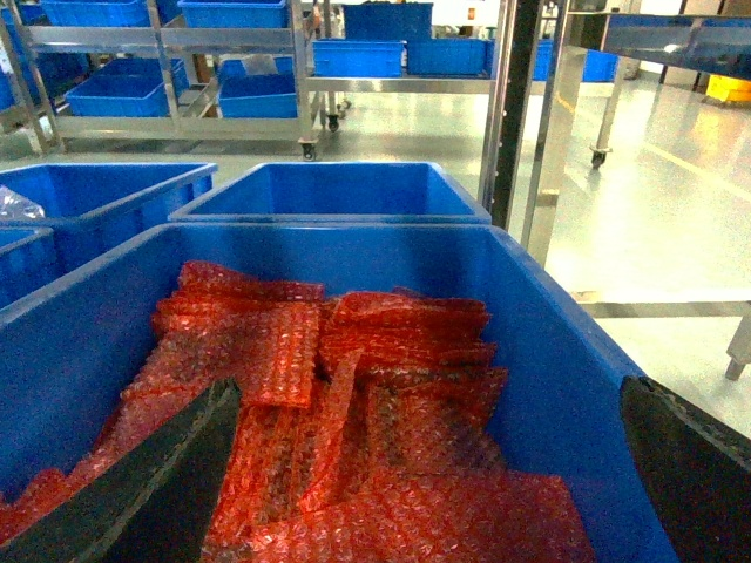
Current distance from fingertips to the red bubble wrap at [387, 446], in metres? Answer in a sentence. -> The red bubble wrap at [387, 446] is located 0.225m from the end effector's fingertips.
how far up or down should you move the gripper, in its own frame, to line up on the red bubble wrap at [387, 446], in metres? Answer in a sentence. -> The TCP, moving up or down in the gripper's own frame to center on the red bubble wrap at [387, 446], needs to go 0.174m down.
